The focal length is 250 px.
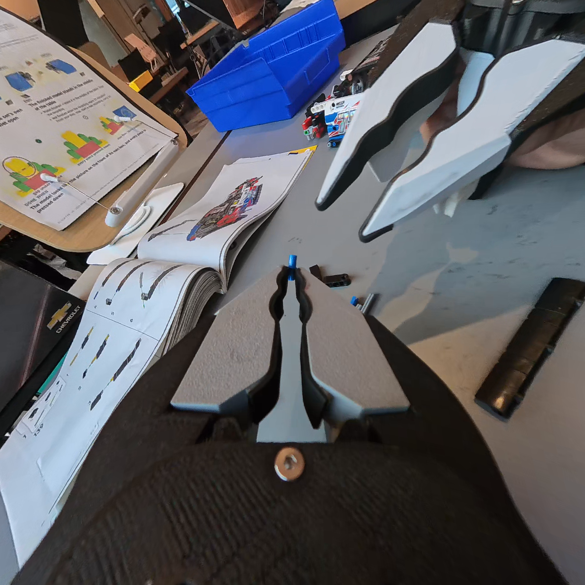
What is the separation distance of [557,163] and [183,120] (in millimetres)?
4927

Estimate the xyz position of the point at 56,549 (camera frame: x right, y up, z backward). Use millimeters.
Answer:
(-41, -44, -42)

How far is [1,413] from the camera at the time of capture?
0.33m

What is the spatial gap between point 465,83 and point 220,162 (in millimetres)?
476

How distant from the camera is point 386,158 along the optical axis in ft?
0.49

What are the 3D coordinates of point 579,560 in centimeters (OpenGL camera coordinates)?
(11.0, -10.3, -9.4)

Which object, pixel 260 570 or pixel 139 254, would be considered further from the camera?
pixel 139 254

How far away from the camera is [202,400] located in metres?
0.07

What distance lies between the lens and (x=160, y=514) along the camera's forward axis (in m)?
0.04

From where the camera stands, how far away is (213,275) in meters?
0.25

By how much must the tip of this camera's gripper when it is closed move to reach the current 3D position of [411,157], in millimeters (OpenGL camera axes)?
(130, 132, -115)

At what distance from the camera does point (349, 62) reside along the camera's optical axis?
0.51 meters

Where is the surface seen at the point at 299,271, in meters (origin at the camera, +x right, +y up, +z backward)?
(0.004, 0.011, -0.126)

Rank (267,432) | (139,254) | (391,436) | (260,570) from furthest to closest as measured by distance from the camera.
(139,254), (267,432), (391,436), (260,570)

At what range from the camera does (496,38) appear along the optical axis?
0.12 metres

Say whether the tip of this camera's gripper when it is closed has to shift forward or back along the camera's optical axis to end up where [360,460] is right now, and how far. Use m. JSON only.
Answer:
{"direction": "back", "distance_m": 0.102}

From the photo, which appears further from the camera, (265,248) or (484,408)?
(265,248)

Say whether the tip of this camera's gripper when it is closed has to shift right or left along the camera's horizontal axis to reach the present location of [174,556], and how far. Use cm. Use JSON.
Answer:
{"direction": "left", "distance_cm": 1.8}

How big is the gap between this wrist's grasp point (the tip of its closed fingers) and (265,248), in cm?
14.2

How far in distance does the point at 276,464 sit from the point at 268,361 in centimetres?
3.0

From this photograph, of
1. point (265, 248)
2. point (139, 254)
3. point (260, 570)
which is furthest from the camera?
point (139, 254)

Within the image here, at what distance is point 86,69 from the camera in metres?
0.42

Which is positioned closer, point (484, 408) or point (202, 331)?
point (202, 331)

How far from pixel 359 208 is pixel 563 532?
24.6 cm

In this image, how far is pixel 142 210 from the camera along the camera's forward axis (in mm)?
514

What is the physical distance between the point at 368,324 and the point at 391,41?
149mm

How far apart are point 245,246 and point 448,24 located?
0.24 metres
